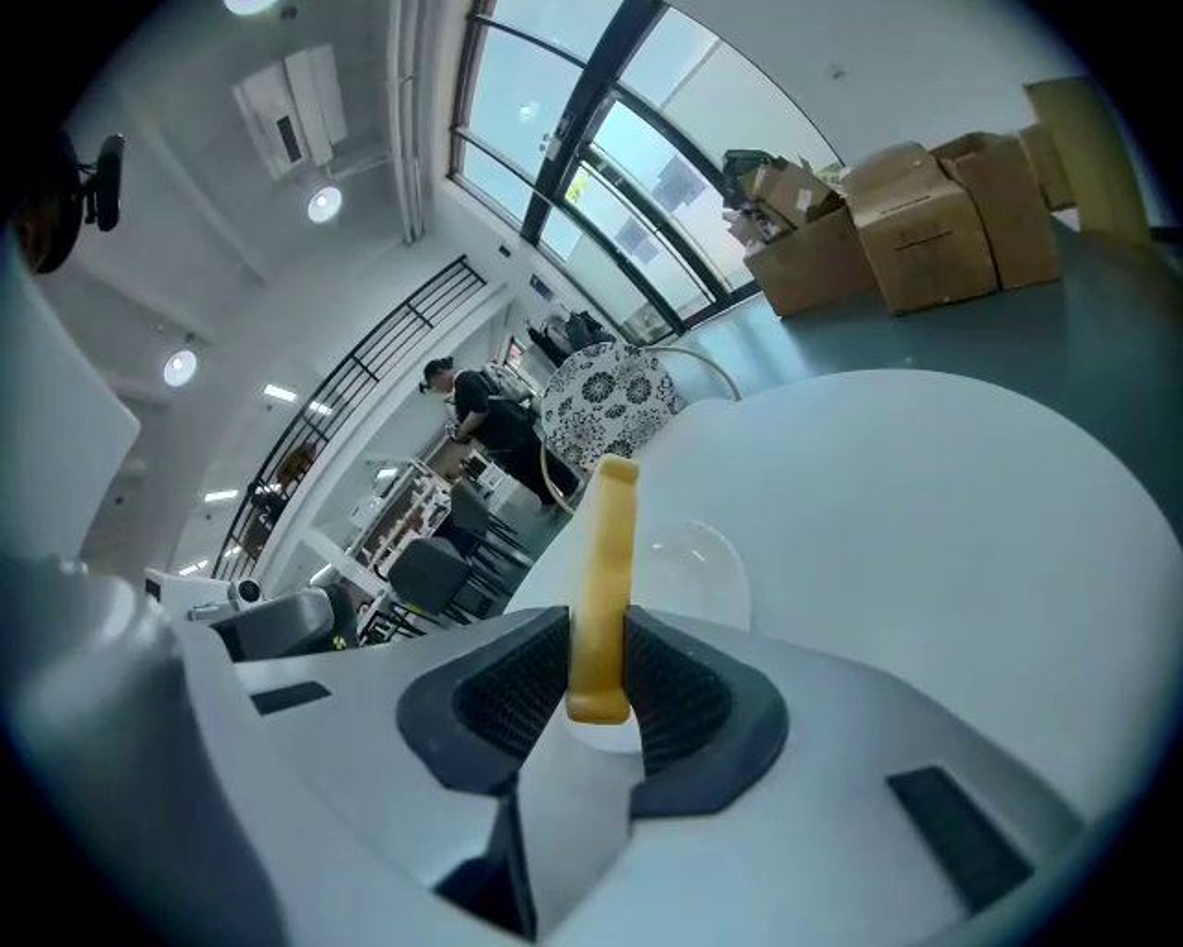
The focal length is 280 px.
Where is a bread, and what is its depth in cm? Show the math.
Pixel: (601, 576)
Edge pixels: (581, 589), (631, 591)
Span in the image = sqrt((631 - 581)^2 + (591 - 589)^2) = 50 px
Actual span ≈ 2.0 cm
Depth = focal length * actual span / span in the image = 280 * 2.0 / 50 = 11.2 cm
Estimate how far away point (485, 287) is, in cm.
409.0
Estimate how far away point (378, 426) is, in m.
3.583
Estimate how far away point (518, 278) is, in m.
3.857
